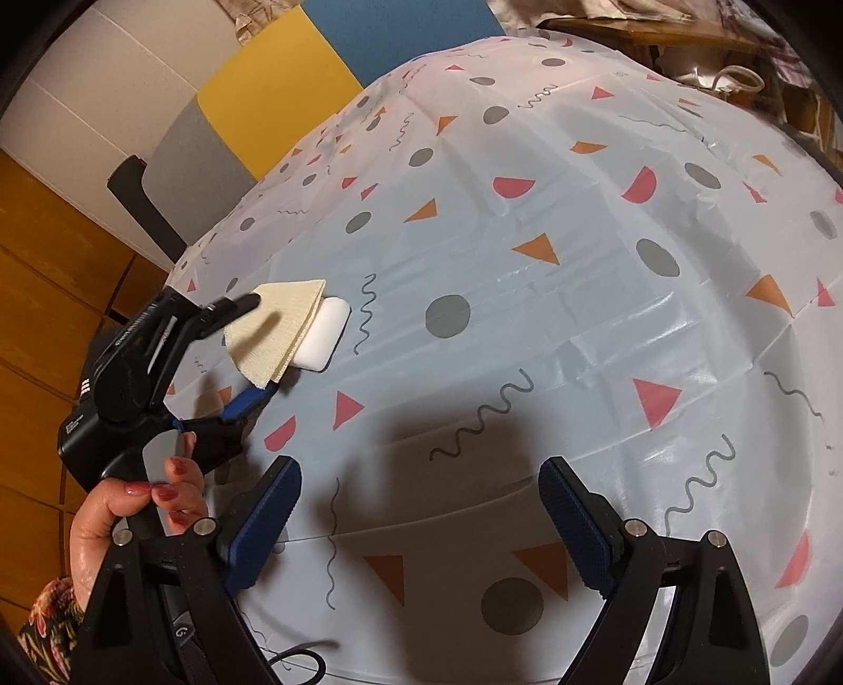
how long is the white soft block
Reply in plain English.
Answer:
The longest side of the white soft block is approximately 59 millimetres.
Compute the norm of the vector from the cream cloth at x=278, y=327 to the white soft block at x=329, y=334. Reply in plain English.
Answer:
The actual distance between the cream cloth and the white soft block is close to 42 millimetres.
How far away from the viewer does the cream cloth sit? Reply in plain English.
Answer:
Relative to the camera, the cream cloth sits at a depth of 231 millimetres.
